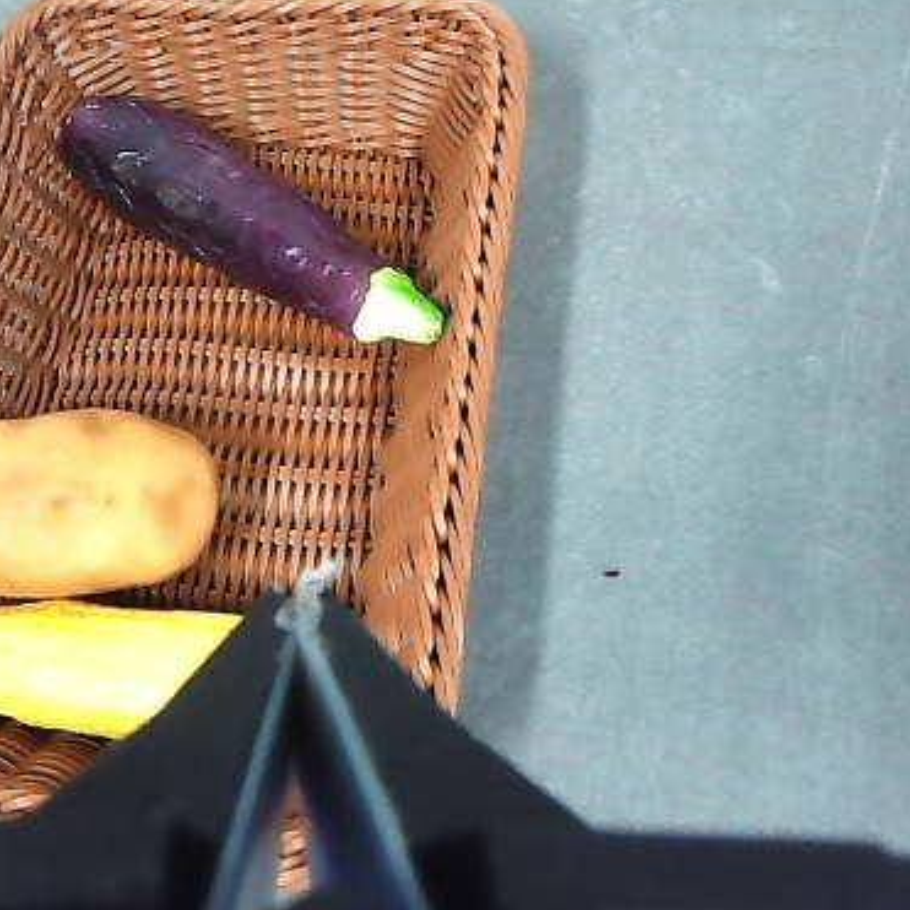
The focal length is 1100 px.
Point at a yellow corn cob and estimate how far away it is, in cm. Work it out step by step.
Location: (77, 665)
Edge pixels: (74, 733), (84, 603)
Apparent span = √((84 - 74)² + (733 - 603)²) = 130 px
True span ≈ 3.7 cm
Depth = focal length · true span / apparent span = 1100 · 3.7 / 130 = 31.3 cm
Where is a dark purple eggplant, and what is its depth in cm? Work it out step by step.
Location: (234, 212)
Edge pixels: (223, 270), (283, 180)
Apparent span = √((283 - 223)² + (270 - 180)²) = 108 px
True span ≈ 3.7 cm
Depth = focal length · true span / apparent span = 1100 · 3.7 / 108 = 37.7 cm
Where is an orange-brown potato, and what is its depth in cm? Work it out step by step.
Location: (69, 504)
Edge pixels: (58, 414), (80, 594)
Apparent span = √((80 - 58)² + (594 - 414)²) = 181 px
True span ≈ 5.4 cm
Depth = focal length · true span / apparent span = 1100 · 5.4 / 181 = 32.8 cm
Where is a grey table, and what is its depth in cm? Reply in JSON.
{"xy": [783, 305], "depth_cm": 38.9}
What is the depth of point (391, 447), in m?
0.372
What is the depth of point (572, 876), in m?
0.056
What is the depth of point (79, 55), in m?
0.415
